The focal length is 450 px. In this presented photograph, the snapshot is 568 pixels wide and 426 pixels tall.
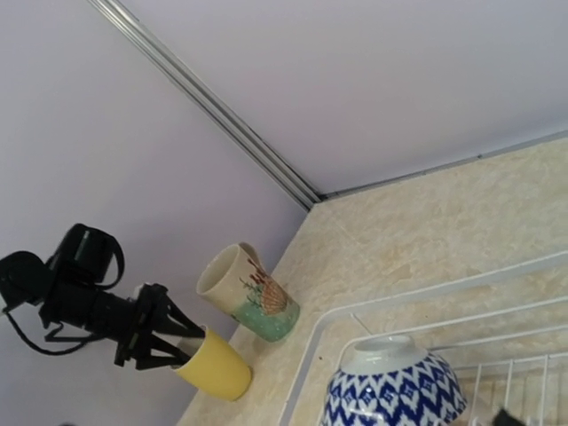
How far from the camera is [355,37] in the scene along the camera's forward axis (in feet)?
1.956

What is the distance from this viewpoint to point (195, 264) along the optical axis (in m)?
0.810

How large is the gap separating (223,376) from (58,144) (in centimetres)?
45.9

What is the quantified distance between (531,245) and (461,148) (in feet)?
0.853

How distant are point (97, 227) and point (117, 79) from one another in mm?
274

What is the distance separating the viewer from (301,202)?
959mm

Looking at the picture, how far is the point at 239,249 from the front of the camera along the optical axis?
0.643m

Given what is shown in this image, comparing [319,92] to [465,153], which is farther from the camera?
[319,92]

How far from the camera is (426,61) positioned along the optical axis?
568 mm

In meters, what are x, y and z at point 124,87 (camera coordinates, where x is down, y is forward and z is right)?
(-0.230, 0.785, -0.282)

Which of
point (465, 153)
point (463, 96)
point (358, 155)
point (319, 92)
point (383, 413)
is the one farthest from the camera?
point (358, 155)

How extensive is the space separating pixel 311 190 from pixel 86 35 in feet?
1.774

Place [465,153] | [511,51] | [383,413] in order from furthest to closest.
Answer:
[465,153], [511,51], [383,413]

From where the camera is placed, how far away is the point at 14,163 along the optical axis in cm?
66.0

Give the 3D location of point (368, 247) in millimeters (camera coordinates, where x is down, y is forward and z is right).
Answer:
(50, 664, 133)

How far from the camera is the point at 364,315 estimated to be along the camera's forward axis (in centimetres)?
56.0

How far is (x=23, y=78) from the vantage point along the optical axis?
68.4cm

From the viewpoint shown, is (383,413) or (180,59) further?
(180,59)

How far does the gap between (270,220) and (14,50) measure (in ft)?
1.880

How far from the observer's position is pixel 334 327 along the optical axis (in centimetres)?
58.8

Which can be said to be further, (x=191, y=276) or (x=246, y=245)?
(x=191, y=276)

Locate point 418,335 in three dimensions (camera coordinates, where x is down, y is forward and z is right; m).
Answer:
(0.132, 0.468, 0.150)

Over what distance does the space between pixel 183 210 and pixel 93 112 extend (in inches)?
9.34
